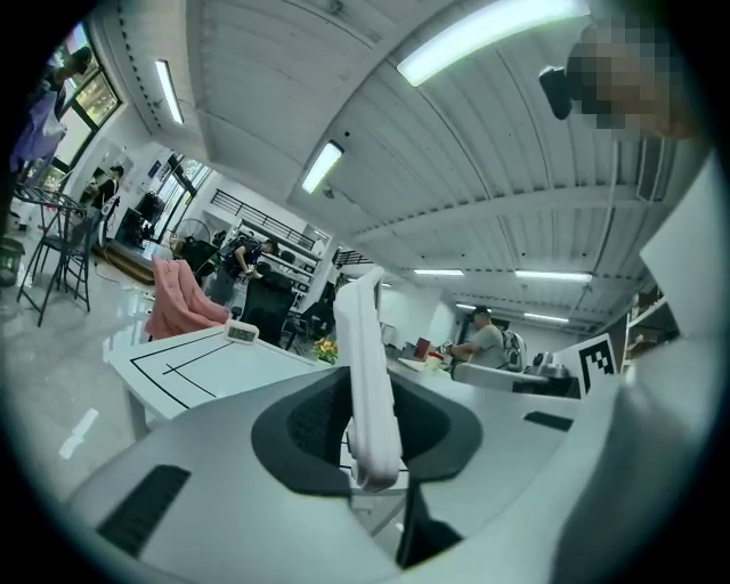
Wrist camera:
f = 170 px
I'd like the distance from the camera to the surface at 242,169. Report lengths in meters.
2.749 m from the camera.

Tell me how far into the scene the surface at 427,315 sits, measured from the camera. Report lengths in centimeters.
Somewhere near 460.5 cm.

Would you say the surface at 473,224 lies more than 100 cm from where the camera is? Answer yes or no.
Yes

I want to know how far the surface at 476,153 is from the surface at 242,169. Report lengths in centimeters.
Just about 409.0 cm.

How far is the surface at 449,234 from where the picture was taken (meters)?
Depth: 2.787 m.

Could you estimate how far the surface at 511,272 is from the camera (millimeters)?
Roughly 2884 mm from the viewpoint.

